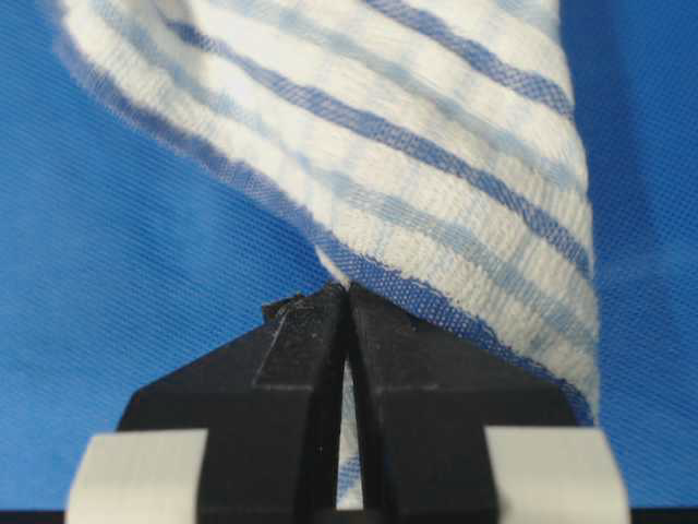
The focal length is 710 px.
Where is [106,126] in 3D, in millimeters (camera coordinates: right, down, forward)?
(-58, -36, 173)

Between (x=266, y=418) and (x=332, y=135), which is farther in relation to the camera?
(x=332, y=135)

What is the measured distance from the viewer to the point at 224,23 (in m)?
0.165

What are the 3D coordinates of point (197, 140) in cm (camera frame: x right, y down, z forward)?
(-3.5, -3.2, 16.9)

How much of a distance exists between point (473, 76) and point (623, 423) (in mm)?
84

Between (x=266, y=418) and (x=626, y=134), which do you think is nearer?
(x=266, y=418)

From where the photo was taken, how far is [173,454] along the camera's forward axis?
0.071 m

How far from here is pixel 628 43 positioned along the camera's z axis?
15.4 cm

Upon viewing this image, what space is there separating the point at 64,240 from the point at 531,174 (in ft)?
0.369

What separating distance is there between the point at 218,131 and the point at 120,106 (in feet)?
0.077

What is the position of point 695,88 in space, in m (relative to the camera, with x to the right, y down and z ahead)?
(0.076, -0.040, 0.153)

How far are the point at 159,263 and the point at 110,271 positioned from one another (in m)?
0.013

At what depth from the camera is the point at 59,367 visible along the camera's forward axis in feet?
0.570

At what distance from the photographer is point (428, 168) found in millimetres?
156

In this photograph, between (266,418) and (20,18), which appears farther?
(20,18)

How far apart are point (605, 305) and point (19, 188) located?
0.143m

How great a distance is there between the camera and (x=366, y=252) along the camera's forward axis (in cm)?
15.6

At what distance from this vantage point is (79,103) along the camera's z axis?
0.174 metres

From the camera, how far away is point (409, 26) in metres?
0.161

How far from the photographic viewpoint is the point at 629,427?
0.518 ft

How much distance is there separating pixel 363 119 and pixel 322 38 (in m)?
0.021
